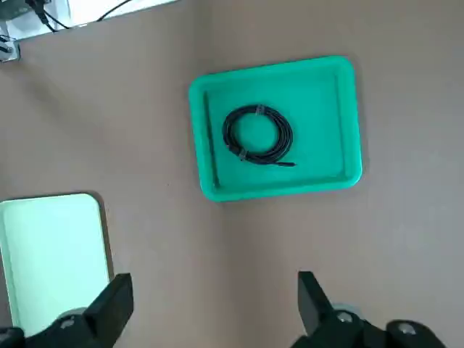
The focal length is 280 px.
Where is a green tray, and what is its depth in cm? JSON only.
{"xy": [341, 123], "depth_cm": 58.5}
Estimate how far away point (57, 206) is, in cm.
66.5
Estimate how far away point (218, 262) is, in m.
0.640
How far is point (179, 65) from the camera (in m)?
0.612
